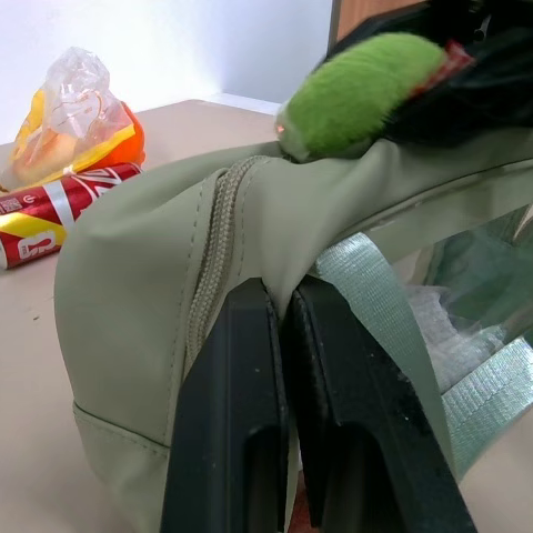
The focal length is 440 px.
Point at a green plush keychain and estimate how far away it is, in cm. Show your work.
Position in the image: (340, 108)
Edges: (295, 157), (408, 35)
Size in pixels = sqrt((408 - 295)^2 + (157 - 35)^2) = 166 px
True size ≈ 4.5 cm
Distance = focal length * true size / size in pixels = 440 * 4.5 / 166 = 11.9 cm
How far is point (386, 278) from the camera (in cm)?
10.7
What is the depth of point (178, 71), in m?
0.800
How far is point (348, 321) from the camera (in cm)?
7.3
